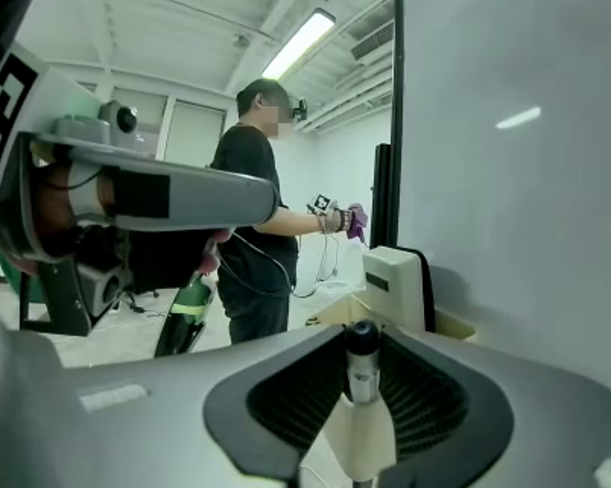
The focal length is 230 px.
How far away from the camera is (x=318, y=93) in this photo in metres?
3.058

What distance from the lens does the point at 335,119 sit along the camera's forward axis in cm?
349.2

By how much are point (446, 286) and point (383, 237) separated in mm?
101

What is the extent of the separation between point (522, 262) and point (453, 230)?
6.7 cm

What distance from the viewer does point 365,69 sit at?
6.952 feet

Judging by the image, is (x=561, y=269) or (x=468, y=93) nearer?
(x=561, y=269)

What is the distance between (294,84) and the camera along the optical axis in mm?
2876

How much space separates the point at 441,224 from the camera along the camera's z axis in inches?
7.28

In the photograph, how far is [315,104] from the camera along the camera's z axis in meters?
3.423

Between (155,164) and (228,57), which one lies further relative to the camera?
(228,57)

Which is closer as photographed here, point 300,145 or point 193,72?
point 193,72

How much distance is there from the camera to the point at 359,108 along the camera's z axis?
293.3 centimetres

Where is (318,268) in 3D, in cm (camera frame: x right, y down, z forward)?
(19.7, 38.4, 363.4)

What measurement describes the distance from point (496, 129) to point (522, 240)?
88 millimetres

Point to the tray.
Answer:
(453, 324)

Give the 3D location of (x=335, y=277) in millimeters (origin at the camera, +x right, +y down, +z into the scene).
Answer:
(459, 537, 3639)

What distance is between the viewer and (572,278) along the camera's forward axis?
0.079 m

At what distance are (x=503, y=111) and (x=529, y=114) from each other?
0.074 ft
